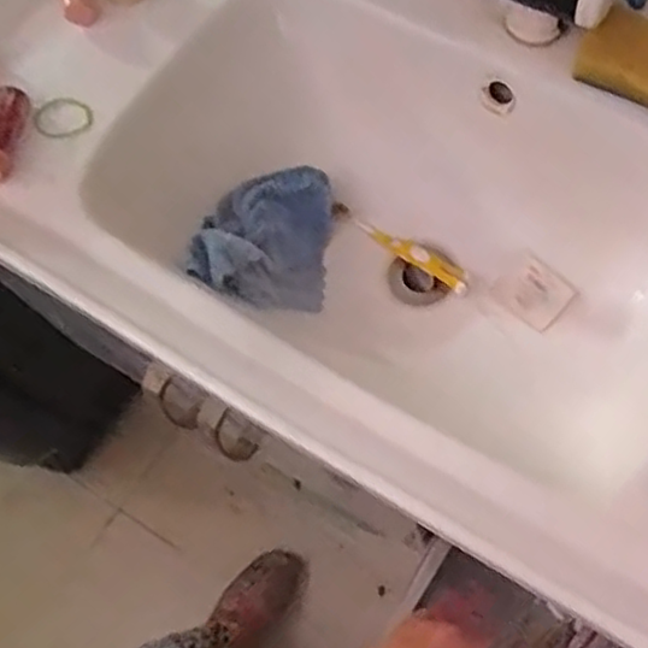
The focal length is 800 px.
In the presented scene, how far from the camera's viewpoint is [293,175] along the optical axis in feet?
2.338

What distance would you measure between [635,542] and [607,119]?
1.101 ft

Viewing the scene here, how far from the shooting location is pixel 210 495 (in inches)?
54.21

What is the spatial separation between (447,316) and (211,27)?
1.005 ft

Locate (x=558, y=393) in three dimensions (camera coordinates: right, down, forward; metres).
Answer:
(0.192, 0.056, 0.629)

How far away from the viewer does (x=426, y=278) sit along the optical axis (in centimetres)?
71.0

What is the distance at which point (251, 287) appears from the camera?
641 mm

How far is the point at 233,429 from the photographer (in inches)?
33.30

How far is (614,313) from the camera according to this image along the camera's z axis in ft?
2.050

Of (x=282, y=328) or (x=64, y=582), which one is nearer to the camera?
(x=282, y=328)

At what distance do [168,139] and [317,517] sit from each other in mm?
824

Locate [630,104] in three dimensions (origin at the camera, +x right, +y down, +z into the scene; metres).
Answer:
(0.244, -0.175, 0.606)

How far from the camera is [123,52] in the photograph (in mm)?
683

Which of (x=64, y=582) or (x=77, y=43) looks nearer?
(x=77, y=43)

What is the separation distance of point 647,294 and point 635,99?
0.154 m

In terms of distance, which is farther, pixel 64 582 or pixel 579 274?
pixel 64 582

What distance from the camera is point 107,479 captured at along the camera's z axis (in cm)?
142.3

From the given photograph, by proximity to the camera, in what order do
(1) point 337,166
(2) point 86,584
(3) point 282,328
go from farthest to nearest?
(2) point 86,584, (1) point 337,166, (3) point 282,328

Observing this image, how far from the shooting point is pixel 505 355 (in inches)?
26.13

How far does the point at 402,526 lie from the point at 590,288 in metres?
0.788

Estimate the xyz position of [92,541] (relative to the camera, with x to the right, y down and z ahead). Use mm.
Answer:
(-387, 373, 1446)

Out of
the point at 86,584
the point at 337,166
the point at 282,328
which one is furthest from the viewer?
the point at 86,584

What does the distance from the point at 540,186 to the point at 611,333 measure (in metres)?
0.142
